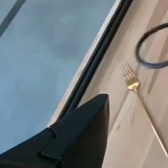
### is the camera less than 2.7 ft away from the surface at (141, 99)
Return a boolean.
true

### In this picture, how far from the camera is the gold fork seen at (144, 105)?
Measured from the camera, the gold fork seen at (144, 105) is 1.8 ft away.

### In terms of distance to the camera, which is greater: the surface at (59, 132) or the surface at (2, 0)?
Of the surface at (59, 132) and the surface at (2, 0), the one farther from the camera is the surface at (2, 0).

